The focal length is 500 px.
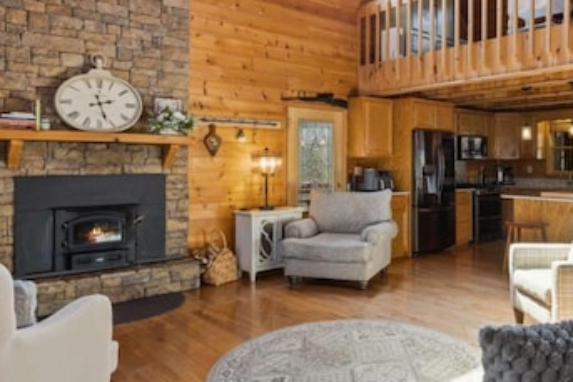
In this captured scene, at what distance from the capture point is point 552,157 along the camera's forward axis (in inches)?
317

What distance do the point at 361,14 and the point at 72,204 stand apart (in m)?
4.14

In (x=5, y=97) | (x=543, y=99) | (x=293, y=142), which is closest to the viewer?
(x=5, y=97)

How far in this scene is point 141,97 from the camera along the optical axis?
5024 mm

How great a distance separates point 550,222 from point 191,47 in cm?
430

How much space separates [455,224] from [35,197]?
516 centimetres

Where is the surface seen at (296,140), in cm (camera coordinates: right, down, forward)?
(15, -62, 613)

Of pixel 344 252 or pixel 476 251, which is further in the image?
pixel 476 251

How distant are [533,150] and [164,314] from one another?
22.4ft

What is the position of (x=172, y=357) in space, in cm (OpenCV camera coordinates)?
(-71, 108, 349)

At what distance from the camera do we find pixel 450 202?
6917 millimetres

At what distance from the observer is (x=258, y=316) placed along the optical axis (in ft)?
14.0

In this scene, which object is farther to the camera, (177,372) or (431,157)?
(431,157)

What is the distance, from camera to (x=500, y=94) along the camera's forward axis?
255 inches

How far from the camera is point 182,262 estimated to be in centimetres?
523

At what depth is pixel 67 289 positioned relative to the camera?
463cm

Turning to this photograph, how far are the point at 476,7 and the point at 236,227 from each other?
4.63 metres

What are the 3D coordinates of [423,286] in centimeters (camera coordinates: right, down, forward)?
(140, 96, 501)

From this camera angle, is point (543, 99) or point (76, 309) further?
point (543, 99)

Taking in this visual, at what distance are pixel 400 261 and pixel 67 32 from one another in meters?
4.36

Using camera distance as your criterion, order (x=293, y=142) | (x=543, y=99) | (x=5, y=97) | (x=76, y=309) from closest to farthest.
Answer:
(x=76, y=309) → (x=5, y=97) → (x=293, y=142) → (x=543, y=99)

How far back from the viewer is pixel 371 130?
639cm

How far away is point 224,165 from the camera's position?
569 centimetres
